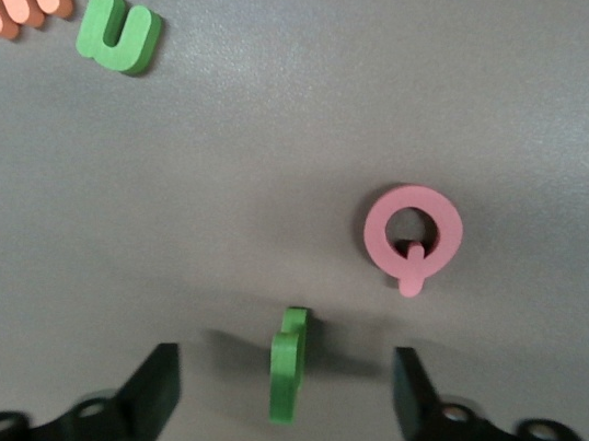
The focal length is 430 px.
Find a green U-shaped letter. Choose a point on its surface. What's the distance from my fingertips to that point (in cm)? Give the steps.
Where the fingertips would meet: pixel (286, 371), depth ≈ 16.4 cm
Green U-shaped letter: pixel (128, 53), depth ≈ 14.4 cm
Forward = object depth − fingertip depth = 14.4 − 16.4 = -2.0 cm
Right of the fingertips ≈ -5.3 cm
Down from the fingertips ≈ -11.6 cm
Distance = √(forward² + right² + down²) = √((-2.0)² + (-5.3)² + (-11.6)²) = 12.9 cm
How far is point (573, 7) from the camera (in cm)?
13.5
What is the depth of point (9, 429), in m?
0.099
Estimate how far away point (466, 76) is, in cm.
14.2
